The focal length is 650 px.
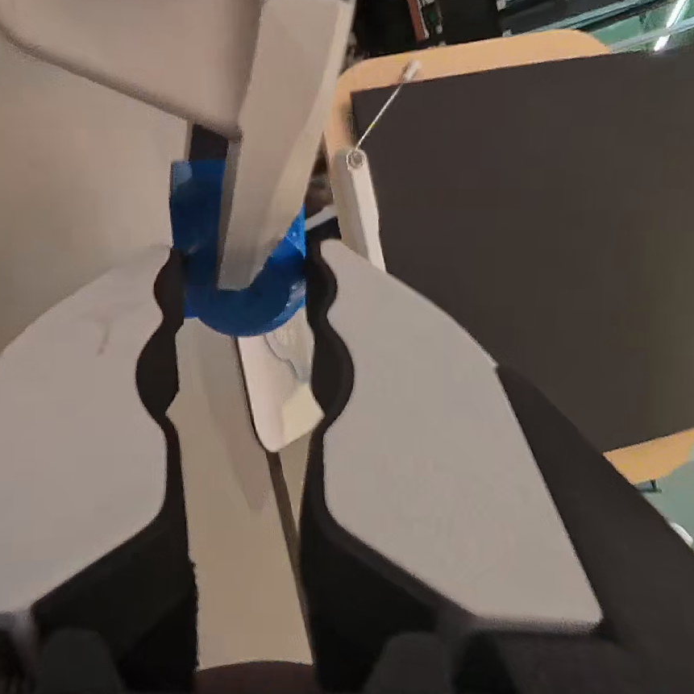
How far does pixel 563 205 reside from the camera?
50.0cm

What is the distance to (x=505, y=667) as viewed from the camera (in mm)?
64

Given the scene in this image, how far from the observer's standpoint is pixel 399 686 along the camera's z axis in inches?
2.36

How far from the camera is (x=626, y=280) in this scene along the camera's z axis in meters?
0.518

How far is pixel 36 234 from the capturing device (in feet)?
1.053

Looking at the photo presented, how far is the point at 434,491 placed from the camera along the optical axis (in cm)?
7.9

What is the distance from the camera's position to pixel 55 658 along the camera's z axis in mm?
57

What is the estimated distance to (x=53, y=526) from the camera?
0.068 metres

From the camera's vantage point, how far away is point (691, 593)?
7.3cm
